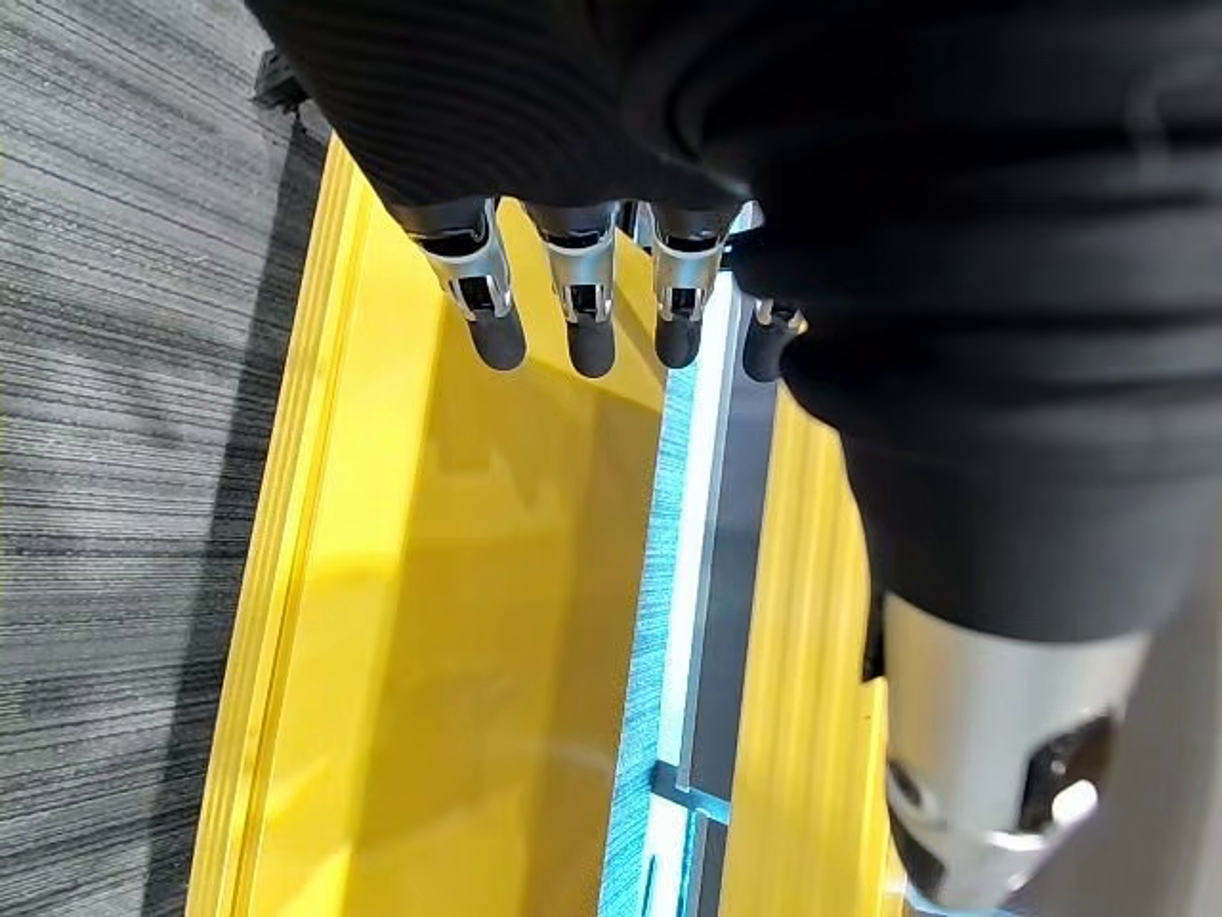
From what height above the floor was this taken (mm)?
501mm.

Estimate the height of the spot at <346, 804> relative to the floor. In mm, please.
176mm.

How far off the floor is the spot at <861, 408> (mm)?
488mm.

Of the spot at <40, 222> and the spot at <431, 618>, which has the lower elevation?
The spot at <40, 222>.

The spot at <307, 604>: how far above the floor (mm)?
184mm.

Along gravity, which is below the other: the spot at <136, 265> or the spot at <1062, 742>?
The spot at <136, 265>.

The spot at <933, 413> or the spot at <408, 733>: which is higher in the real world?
The spot at <933, 413>.

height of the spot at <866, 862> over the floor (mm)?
471mm.

